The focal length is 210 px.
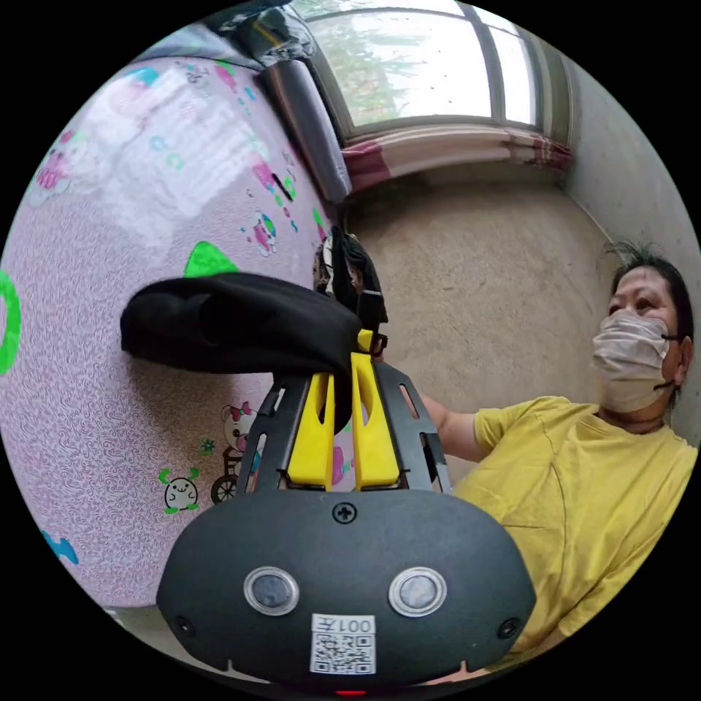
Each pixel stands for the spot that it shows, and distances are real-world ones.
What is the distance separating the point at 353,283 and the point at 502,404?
0.890m

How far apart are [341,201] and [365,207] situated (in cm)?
49.9

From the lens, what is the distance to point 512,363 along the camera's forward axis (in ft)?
2.836

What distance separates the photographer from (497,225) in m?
1.068

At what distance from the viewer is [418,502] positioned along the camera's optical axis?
4.8 cm

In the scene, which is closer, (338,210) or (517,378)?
(517,378)

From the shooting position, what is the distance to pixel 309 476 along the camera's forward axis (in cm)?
6.1

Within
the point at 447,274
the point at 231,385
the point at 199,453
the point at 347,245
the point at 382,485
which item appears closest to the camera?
the point at 382,485

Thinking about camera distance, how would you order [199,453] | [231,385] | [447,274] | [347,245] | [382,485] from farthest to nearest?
1. [447,274]
2. [347,245]
3. [231,385]
4. [199,453]
5. [382,485]

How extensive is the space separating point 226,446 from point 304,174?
4.067 feet

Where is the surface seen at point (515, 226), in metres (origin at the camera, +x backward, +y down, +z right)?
(-1.015, -0.904, 1.141)

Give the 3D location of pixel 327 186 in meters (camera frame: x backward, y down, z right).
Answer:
(-1.022, -1.042, -0.164)

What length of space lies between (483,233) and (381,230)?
744 millimetres

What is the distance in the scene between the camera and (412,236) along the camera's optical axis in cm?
127.7

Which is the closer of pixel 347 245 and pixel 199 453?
pixel 199 453

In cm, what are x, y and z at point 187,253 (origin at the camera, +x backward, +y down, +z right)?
(-24.9, -16.8, -27.6)

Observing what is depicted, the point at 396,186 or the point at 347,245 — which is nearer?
the point at 347,245

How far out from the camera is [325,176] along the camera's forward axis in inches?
37.43

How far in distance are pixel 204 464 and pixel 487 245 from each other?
1.613 metres

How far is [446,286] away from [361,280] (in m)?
0.647

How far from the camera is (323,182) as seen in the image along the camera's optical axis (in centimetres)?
99.0

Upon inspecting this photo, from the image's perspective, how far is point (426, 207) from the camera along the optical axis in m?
1.331

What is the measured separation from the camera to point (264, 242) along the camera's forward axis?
0.484 meters
